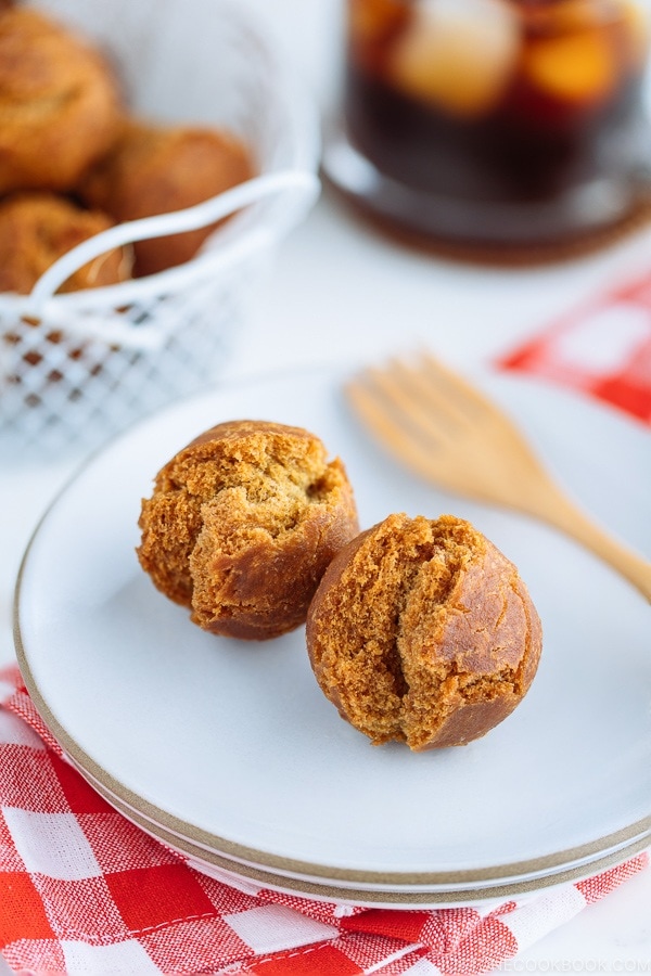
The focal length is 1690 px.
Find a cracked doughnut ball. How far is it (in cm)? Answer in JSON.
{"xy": [423, 633], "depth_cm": 29.9}
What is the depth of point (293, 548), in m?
0.31
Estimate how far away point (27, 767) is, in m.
0.33
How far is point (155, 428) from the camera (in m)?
0.37
